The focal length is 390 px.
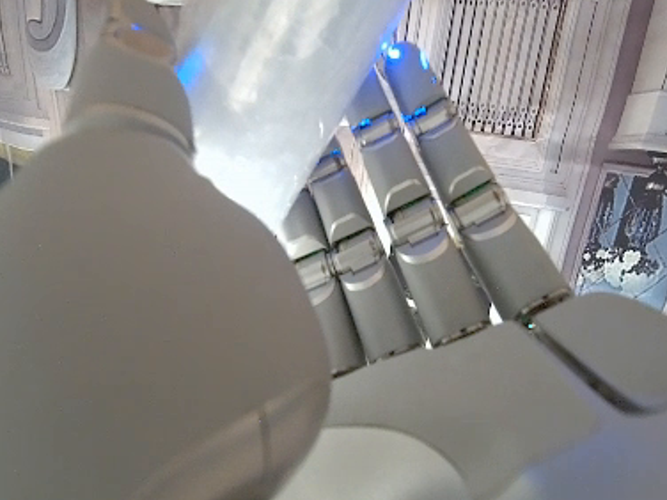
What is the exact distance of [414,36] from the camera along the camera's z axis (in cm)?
54.1

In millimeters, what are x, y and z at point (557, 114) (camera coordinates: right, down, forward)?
(299, -166, 518)

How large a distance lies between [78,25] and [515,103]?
735 millimetres

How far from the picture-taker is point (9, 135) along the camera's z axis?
0.79 m

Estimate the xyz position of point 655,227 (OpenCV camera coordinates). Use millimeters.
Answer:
(432, -27, 519)

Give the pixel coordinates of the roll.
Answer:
(297,41)

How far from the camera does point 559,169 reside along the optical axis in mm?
532

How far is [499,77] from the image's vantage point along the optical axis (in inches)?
20.66

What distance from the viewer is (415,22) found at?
1.761ft

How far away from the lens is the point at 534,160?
536 mm

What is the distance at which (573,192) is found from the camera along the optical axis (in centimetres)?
53.4

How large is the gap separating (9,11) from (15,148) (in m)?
0.23

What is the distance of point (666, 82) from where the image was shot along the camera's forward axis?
1.583 feet

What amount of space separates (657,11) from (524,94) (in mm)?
166
